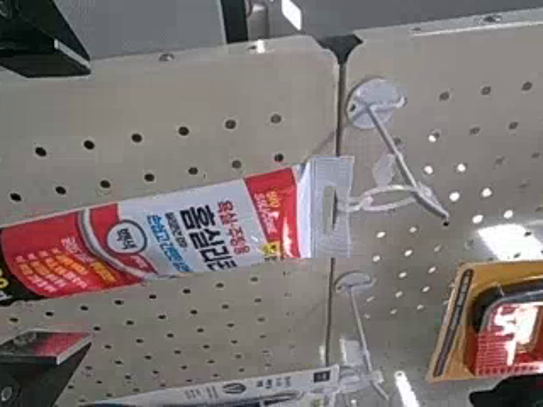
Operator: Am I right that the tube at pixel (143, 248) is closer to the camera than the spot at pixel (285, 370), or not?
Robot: yes
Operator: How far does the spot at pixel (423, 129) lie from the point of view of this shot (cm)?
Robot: approx. 25.5cm
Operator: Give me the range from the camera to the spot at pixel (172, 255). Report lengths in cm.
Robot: approx. 15.1cm
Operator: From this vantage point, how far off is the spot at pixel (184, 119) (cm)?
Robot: approx. 22.3cm
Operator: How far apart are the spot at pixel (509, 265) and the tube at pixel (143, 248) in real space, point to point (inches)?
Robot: approx. 9.5in
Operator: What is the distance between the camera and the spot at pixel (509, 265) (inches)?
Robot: approx. 10.0in
